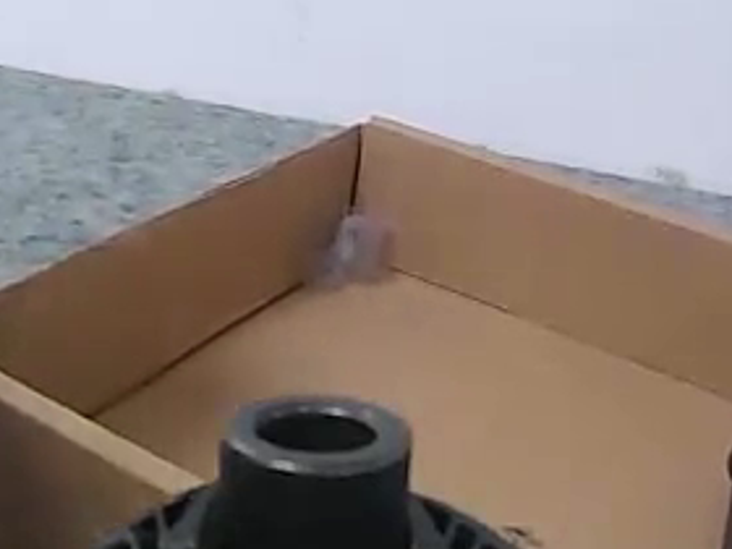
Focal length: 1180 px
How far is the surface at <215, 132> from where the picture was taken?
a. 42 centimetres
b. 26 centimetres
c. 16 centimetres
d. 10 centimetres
a
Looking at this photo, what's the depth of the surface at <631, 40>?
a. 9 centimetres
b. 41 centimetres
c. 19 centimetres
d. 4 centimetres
b
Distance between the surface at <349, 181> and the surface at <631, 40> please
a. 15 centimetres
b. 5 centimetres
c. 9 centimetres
a
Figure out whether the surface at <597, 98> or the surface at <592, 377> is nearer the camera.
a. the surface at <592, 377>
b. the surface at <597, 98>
a
